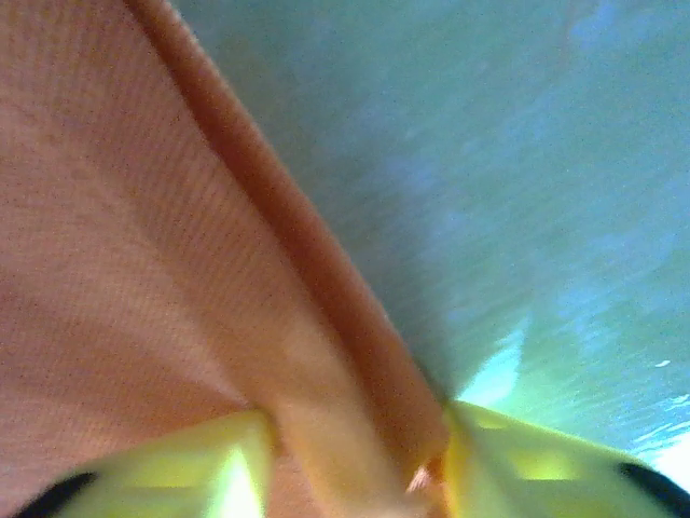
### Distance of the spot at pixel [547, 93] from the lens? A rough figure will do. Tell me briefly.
The depth is 6 centimeters.

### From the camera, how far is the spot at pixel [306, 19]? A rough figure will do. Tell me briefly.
About 6 centimeters.

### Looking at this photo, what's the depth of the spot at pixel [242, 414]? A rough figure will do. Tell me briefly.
About 8 centimeters from the camera.

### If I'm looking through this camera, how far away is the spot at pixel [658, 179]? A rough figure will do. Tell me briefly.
About 7 centimeters from the camera.

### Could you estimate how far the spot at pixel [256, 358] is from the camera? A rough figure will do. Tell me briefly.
Depth: 8 centimeters.

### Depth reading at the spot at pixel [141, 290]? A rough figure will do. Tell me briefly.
Maybe 8 centimeters.

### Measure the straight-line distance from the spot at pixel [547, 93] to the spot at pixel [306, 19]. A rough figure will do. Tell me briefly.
4 centimeters

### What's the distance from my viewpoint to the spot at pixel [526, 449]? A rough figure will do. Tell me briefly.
Roughly 7 centimeters from the viewpoint.

